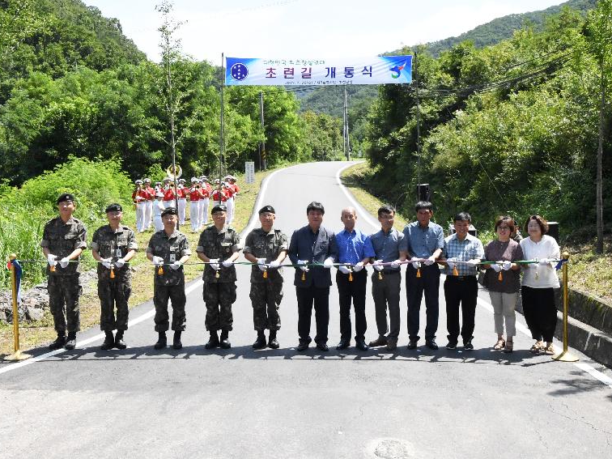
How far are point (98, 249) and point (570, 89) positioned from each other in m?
17.8

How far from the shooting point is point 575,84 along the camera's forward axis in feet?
65.0

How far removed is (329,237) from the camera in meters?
8.34

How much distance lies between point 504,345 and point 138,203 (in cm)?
1725

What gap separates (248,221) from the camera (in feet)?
86.4

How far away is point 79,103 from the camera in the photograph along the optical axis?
3987 centimetres

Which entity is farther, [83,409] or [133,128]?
[133,128]

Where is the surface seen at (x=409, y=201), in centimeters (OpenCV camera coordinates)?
(586, -157, 3583)

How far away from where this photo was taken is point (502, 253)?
8.14 meters

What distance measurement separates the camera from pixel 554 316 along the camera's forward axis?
25.6 feet

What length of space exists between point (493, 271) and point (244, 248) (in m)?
3.24

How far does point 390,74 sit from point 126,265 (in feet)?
81.7

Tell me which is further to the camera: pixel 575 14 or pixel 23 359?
pixel 575 14

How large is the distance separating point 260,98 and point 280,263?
173 ft

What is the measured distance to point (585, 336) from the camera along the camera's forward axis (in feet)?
26.8

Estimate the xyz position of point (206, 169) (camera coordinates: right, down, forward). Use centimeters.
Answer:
(-776, -465, 4862)

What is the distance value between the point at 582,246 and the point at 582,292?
459 cm

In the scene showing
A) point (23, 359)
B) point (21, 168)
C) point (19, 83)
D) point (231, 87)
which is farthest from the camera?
point (231, 87)

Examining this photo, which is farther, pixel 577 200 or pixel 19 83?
pixel 19 83

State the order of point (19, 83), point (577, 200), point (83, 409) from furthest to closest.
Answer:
1. point (19, 83)
2. point (577, 200)
3. point (83, 409)

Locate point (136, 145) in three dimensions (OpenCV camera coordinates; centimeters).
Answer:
(-1078, -535, 3972)

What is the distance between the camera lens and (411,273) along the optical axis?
8347 mm

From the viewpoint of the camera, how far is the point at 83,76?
52.3 meters
